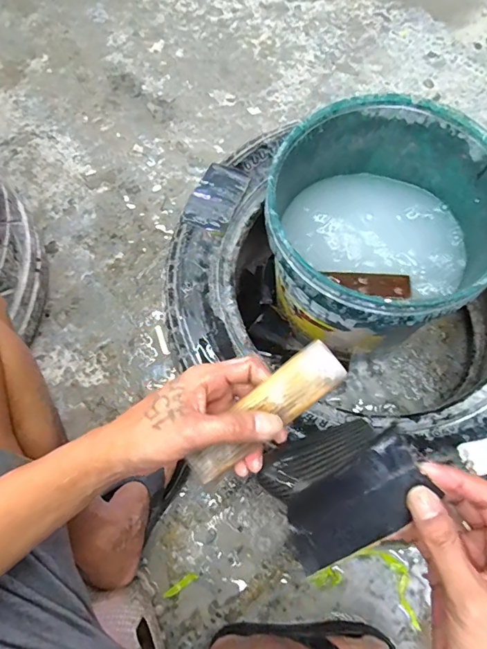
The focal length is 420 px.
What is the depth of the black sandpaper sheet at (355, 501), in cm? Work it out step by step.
Edges: (294, 550), (417, 460)
Actual span ≈ 10.7 cm
Apparent span = √((417 - 294)² + (550 - 460)²) = 152 px
Distance = focal length · actual span / apparent span = 420 · 10.7 / 152 = 29.6 cm
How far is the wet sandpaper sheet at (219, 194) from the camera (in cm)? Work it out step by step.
Edges: (230, 167), (200, 227)
Actual span ≈ 10.1 cm
Apparent span = √((230 - 200)² + (227 - 167)²) = 67 px
Distance = focal length · actual span / apparent span = 420 · 10.1 / 67 = 63.3 cm
